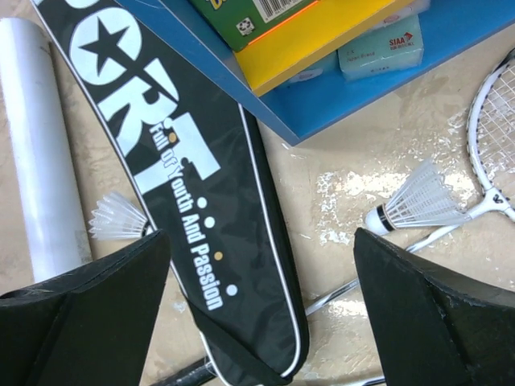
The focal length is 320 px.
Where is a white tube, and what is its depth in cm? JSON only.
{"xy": [49, 192], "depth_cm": 39.1}
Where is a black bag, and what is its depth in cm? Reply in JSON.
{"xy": [188, 146], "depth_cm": 36.4}
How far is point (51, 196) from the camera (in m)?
0.39
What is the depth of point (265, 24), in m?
0.19
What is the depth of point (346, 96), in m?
0.31
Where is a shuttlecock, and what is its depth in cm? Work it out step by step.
Location: (117, 219)
Edge pixels: (119, 193), (121, 238)
Apparent size = √((121 - 119)² + (238 - 193)²) = 45 px
Real size ≈ 5.3 cm
Distance from the camera = focal length × real size / apparent size = 320 × 5.3 / 45 = 37.7 cm
